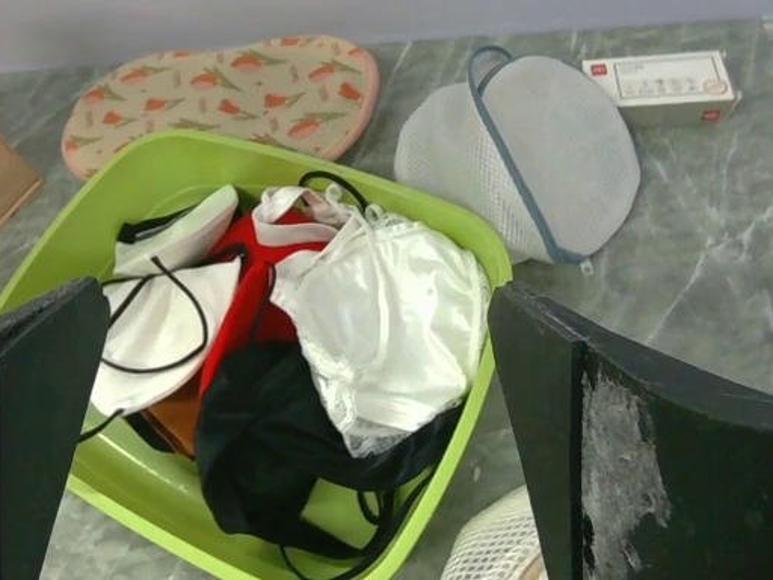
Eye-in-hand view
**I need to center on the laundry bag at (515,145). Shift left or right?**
right

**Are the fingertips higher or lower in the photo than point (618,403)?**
higher

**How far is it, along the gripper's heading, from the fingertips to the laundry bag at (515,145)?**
27.0 centimetres

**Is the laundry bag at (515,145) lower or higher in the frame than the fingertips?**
higher

